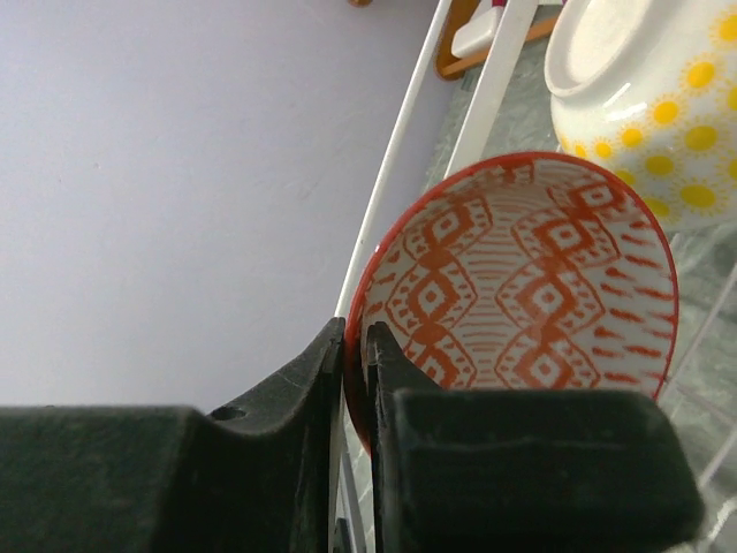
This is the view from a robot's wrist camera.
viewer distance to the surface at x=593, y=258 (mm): 173
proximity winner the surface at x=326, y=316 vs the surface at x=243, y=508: surface at x=243, y=508
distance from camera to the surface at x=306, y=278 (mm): 667
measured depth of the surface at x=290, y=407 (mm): 76
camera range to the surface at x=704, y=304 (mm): 201
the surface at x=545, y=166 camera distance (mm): 145
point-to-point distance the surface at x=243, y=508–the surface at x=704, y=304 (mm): 223
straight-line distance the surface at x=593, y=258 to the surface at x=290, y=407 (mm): 140
